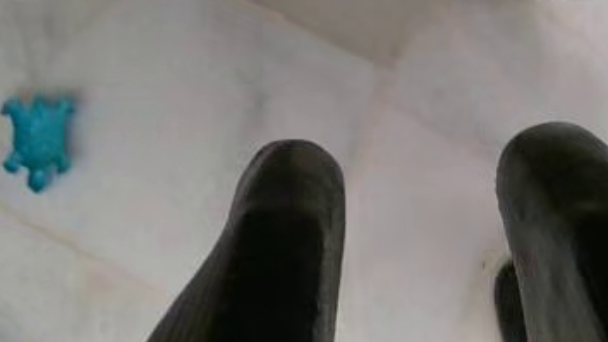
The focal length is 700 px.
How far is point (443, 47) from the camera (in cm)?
66.7
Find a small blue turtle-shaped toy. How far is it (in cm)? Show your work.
Pixel: (42, 122)
Opposite edges: (37, 97), (37, 191)
Apparent size = 191 - 97 = 94 px
Physical size ~ 9.2 cm
Depth = focal length * physical size / apparent size = 700 * 9.2 / 94 = 68.5 cm
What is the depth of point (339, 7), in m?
0.674
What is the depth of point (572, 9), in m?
0.660
